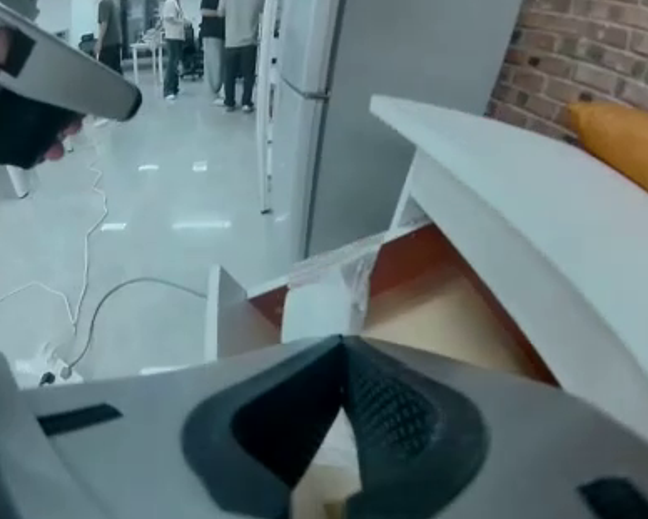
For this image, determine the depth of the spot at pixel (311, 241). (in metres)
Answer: 0.766 m.
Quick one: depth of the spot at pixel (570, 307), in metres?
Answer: Somewhere near 0.107 m.
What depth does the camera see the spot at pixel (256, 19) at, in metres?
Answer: It's about 1.766 m away.
